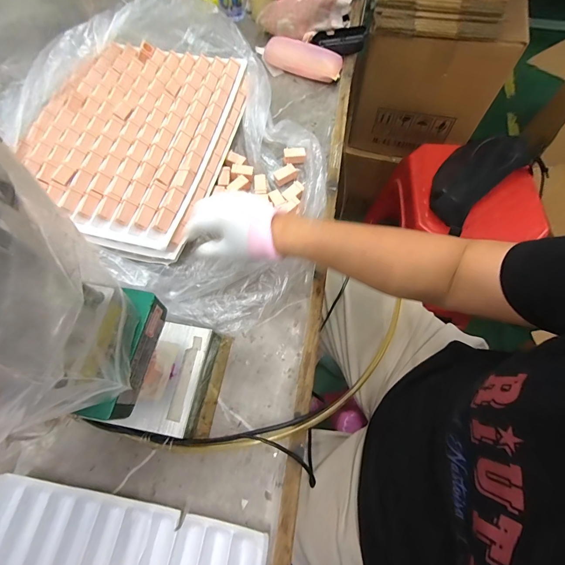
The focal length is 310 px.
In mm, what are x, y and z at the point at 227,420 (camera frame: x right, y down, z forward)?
(-68, 170, 383)

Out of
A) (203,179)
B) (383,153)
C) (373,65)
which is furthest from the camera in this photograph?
(383,153)

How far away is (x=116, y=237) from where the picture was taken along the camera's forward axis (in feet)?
1.409

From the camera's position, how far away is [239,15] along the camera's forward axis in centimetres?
70.9

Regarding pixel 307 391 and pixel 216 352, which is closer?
pixel 307 391

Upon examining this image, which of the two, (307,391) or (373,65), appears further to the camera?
(373,65)

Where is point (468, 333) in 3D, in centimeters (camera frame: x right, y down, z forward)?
(30.8, 8.5, 51.5)

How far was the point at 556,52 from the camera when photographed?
1.097m

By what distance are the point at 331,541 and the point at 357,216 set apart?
3.514 feet

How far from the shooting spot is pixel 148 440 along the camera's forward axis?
1.159 feet

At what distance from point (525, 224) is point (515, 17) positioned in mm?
398

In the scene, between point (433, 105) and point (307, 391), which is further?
point (433, 105)

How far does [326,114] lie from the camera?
23.05 inches

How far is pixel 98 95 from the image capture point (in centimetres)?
52.5

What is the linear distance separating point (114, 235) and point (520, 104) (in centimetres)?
169.9

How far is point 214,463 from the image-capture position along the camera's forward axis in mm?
362

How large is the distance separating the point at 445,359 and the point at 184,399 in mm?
344

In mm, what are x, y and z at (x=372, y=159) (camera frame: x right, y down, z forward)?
(273, -373, 953)

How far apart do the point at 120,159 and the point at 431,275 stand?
0.468m

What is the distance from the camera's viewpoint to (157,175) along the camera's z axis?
17.74 inches

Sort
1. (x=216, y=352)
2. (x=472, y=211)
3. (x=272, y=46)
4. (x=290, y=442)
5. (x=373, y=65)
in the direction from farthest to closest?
(x=373, y=65) → (x=472, y=211) → (x=272, y=46) → (x=216, y=352) → (x=290, y=442)

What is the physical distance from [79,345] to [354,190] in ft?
3.244

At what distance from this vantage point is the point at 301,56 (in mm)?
590
